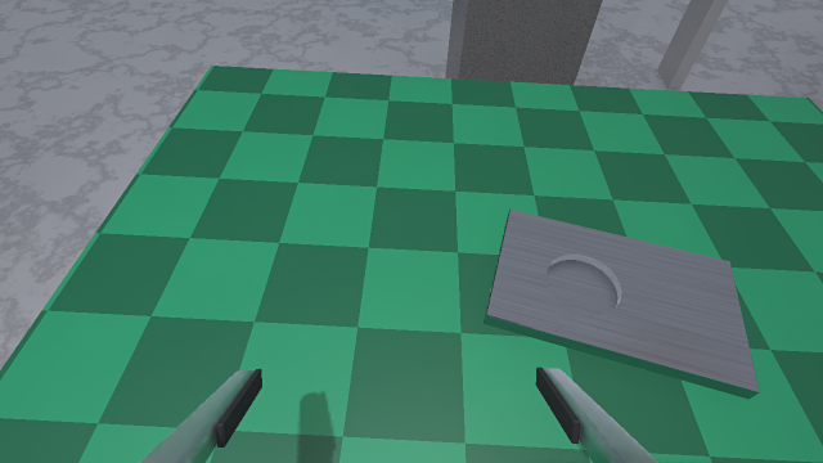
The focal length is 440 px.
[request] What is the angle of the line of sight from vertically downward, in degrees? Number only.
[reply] 42
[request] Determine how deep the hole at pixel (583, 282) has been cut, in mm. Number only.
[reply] 5
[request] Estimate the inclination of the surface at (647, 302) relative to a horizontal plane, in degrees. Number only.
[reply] 0
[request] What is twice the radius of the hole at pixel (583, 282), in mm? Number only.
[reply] 37
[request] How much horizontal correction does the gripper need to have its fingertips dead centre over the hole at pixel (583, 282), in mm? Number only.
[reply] 114
